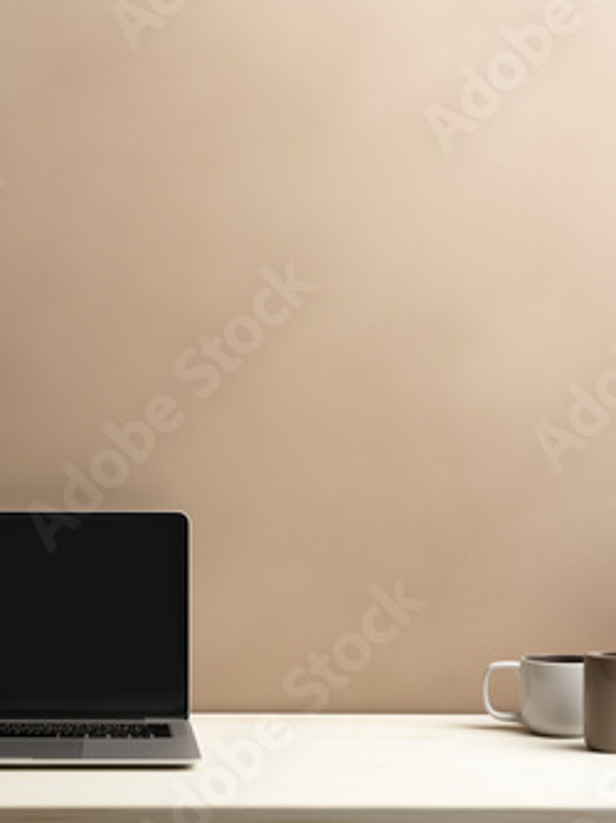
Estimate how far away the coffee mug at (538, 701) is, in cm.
136.5
